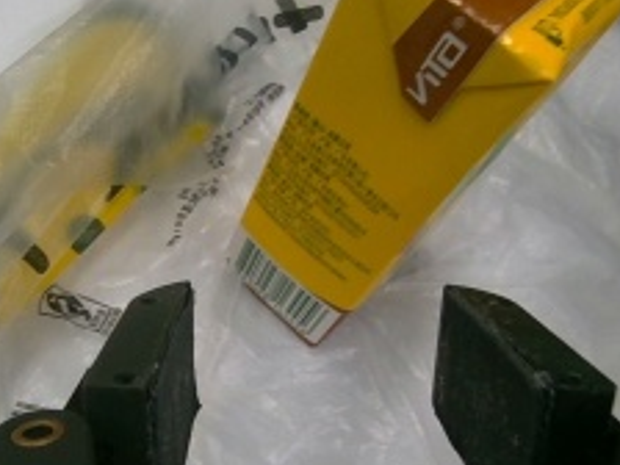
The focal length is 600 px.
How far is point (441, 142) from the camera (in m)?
0.116
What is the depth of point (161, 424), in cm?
7.8
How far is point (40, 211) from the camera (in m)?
0.162
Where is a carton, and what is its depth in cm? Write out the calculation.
Location: (391, 145)
Edge pixels: (325, 34), (477, 171)
Span in pixels = √((477 − 325)² + (171 − 34)²) = 205 px
Real span ≈ 4.0 cm
Depth = focal length × real span ÷ span in pixels = 600 × 4.0 ÷ 205 = 11.7 cm
